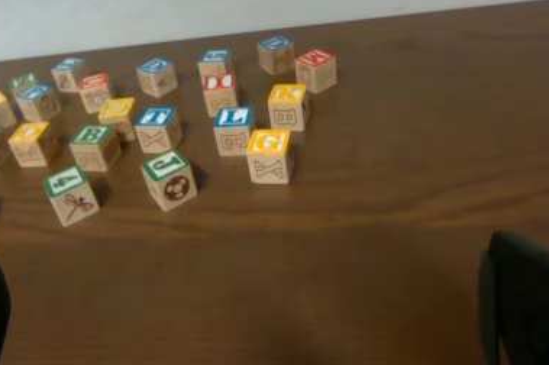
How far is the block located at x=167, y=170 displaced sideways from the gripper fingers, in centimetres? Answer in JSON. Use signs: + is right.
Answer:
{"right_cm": -4.9}
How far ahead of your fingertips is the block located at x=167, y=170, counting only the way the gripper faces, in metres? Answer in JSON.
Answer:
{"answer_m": 0.227}
